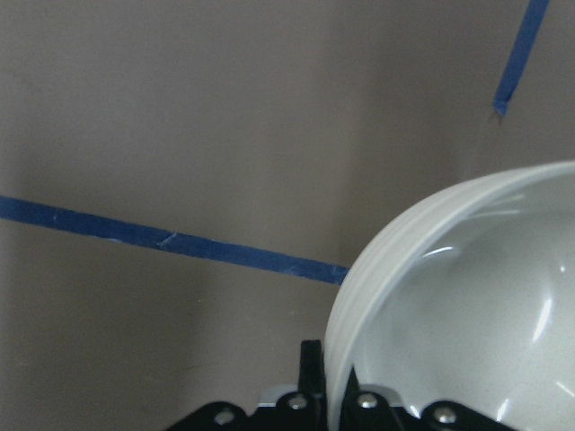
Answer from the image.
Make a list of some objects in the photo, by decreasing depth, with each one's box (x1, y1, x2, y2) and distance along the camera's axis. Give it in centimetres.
- blue tape strip: [493, 0, 549, 116]; 18.9 cm
- blue tape strip: [0, 196, 348, 285]; 17.1 cm

